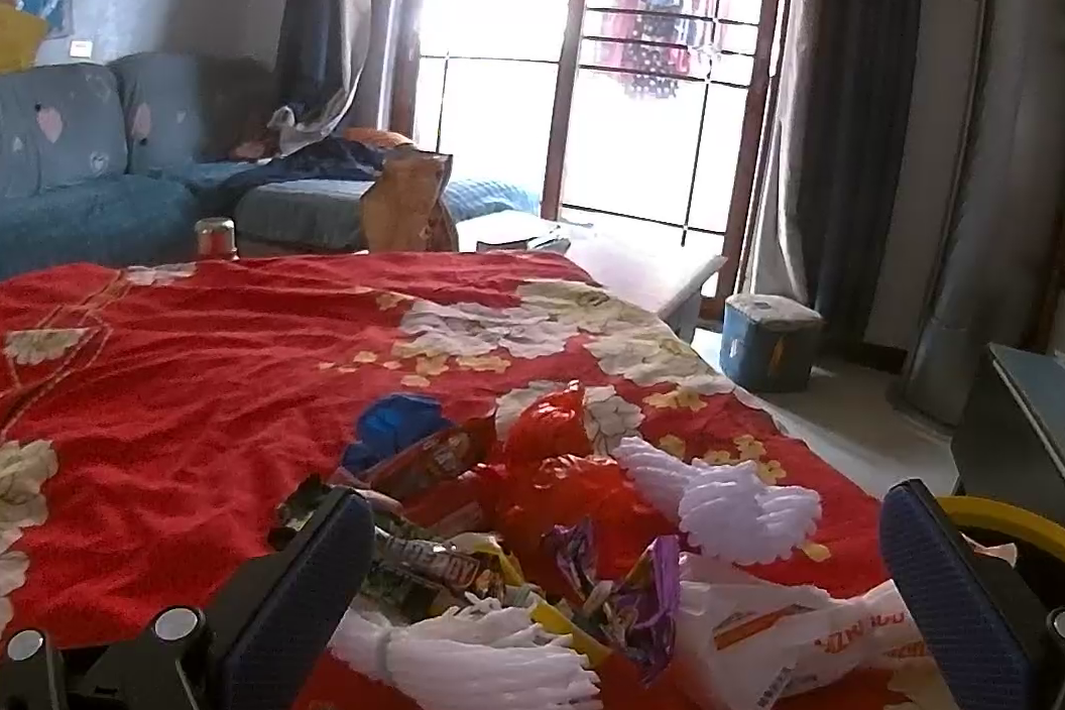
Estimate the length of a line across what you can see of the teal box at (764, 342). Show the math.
Actual size ≈ 31.3 cm
Edges: (721, 338), (817, 349)
Apparent size = √((817 − 721)² + (349 − 338)²) = 97 px
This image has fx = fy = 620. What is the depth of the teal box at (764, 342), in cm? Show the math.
Distance from the camera = focal length × actual size / apparent size = 620 × 31.3 / 97 = 200.1 cm
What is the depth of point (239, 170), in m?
1.91
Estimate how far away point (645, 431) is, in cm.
43.2
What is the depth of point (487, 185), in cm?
214.8
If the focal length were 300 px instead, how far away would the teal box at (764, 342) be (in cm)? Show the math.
Distance from the camera = focal length × actual size / apparent size = 300 × 31.3 / 97 = 96.8 cm
